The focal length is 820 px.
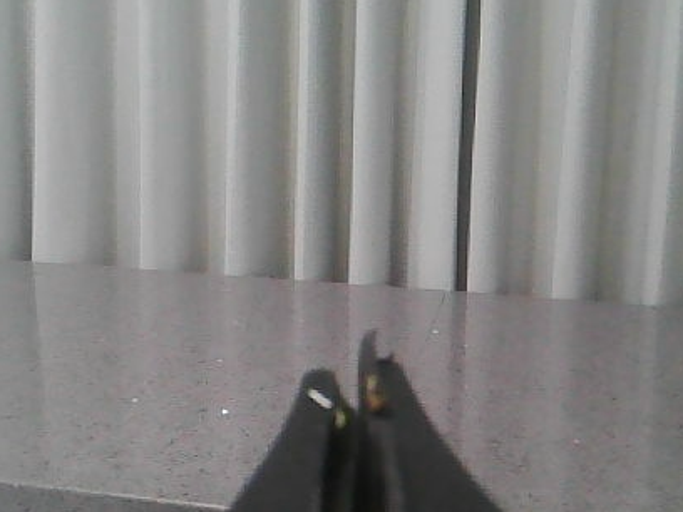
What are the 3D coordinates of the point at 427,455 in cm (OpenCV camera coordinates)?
(0.9, 2.1, 8.9)

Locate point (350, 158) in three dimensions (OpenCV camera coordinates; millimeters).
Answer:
(13, -142, 1183)

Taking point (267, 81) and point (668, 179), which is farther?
point (267, 81)

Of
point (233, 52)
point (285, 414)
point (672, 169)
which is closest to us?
point (285, 414)

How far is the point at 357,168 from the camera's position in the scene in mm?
1162

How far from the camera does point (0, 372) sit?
32.07 inches

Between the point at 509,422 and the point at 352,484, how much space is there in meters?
0.648

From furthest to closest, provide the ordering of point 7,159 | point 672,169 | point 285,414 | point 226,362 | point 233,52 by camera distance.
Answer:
1. point 7,159
2. point 233,52
3. point 672,169
4. point 226,362
5. point 285,414

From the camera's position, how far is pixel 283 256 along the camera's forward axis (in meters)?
1.251

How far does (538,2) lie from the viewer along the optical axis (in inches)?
42.53

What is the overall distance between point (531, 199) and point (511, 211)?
33 millimetres

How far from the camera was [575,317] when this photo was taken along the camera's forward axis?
1.049 meters

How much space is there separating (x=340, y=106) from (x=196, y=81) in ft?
0.731

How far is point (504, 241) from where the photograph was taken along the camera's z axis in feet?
3.770

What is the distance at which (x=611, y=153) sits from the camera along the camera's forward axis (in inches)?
43.46

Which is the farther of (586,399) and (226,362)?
(226,362)

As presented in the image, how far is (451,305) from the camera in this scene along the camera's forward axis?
3.563 ft

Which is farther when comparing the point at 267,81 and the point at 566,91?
the point at 267,81

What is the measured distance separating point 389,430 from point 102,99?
1.258 metres

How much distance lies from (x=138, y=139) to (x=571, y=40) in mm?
638

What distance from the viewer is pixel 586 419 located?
2.399 feet

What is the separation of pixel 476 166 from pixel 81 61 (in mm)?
616

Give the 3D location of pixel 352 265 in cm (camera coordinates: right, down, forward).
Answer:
(1.6, 1.3, 119.8)
